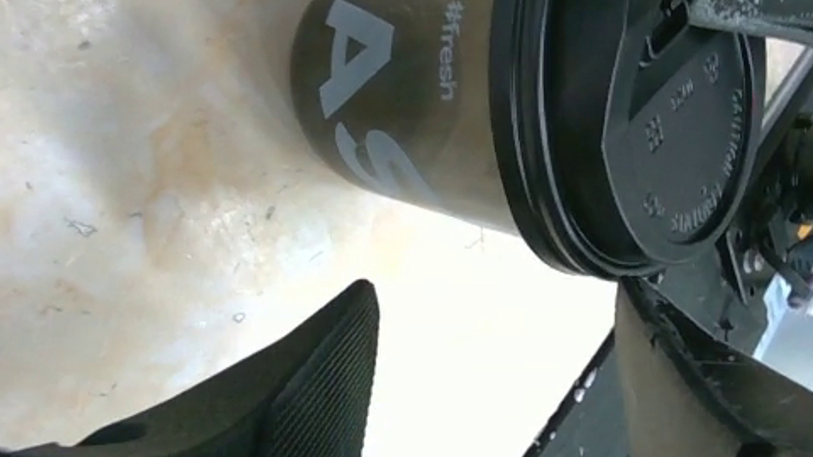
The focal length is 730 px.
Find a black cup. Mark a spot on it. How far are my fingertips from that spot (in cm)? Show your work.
Where the fingertips would meet: at (496, 295), depth ≈ 14.9 cm
Black cup: at (522, 99), depth ≈ 12.3 cm
Ahead = object depth - fingertip depth = 12.3 - 14.9 = -2.6 cm
Right of the fingertips ≈ 0.4 cm
Down from the fingertips ≈ -3.6 cm
Total distance = sqrt(ahead^2 + right^2 + down^2) = sqrt((-2.6)^2 + 0.4^2 + (-3.6)^2) = 4.5 cm
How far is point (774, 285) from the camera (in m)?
0.459
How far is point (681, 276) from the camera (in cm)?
37.2
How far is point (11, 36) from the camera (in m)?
0.149
